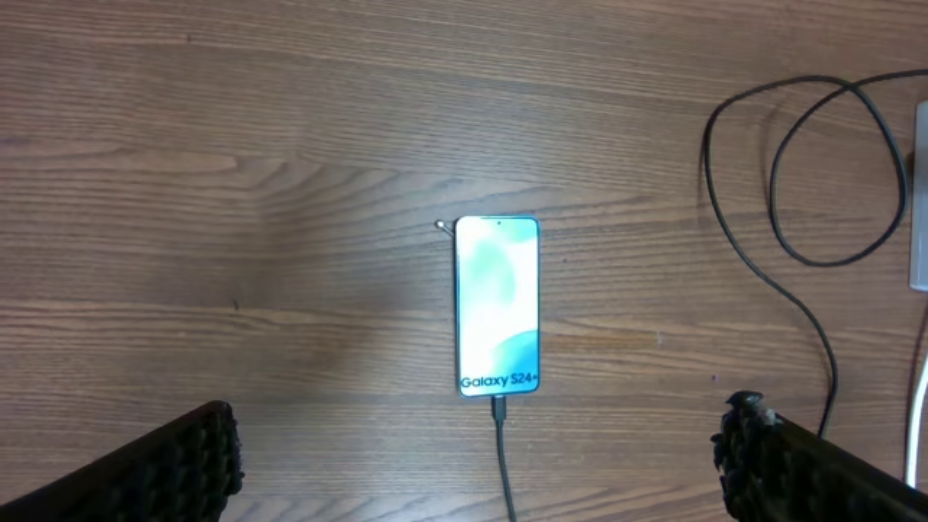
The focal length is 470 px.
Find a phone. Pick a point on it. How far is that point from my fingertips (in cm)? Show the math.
Where the fingertips would meet: pixel (460, 428), depth ≈ 9.5 cm
Phone: pixel (498, 260), depth ≈ 41.3 cm
Forward = object depth - fingertip depth = 41.3 - 9.5 = 31.8 cm
Right of the fingertips ≈ 2.9 cm
Down from the fingertips ≈ -3.5 cm
Distance = √(forward² + right² + down²) = √(31.8² + 2.9² + (-3.5)²) = 32.1 cm
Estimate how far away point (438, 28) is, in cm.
40.8
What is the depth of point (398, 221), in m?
0.406
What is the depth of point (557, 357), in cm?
43.7
